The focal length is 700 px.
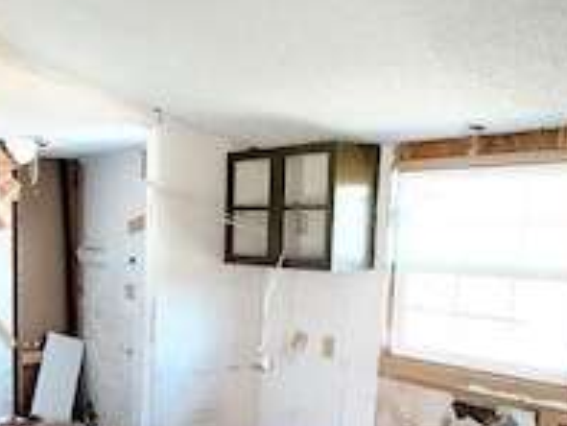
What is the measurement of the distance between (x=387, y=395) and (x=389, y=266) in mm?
638

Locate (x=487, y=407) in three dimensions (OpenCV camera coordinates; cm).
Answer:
(85, 87, 332)

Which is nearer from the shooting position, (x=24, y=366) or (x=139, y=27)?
(x=139, y=27)

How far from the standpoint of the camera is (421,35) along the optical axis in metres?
2.31

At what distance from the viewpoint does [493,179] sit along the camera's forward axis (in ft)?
11.4

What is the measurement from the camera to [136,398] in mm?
5025

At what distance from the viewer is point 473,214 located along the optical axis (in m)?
3.51

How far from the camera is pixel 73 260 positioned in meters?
5.78

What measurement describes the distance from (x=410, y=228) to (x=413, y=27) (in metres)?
1.55

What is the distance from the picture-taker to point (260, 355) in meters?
4.12

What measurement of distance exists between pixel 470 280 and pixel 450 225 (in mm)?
269

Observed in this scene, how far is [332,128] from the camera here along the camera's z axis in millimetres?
3448

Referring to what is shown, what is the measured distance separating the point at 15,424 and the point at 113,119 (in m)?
2.90

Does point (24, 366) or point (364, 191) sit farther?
point (24, 366)

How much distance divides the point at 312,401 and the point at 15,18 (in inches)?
98.0

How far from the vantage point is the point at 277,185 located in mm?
3760

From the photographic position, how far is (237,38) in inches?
98.9

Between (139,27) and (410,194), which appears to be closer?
(139,27)

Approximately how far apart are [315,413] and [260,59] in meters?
2.08

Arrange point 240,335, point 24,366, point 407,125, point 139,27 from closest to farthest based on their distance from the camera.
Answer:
point 139,27, point 407,125, point 240,335, point 24,366

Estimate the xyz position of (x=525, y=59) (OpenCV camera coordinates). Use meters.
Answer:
(0.66, -0.42, 2.42)

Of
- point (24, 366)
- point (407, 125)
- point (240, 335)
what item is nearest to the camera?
point (407, 125)

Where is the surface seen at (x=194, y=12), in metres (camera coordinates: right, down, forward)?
(-0.31, -0.62, 2.35)
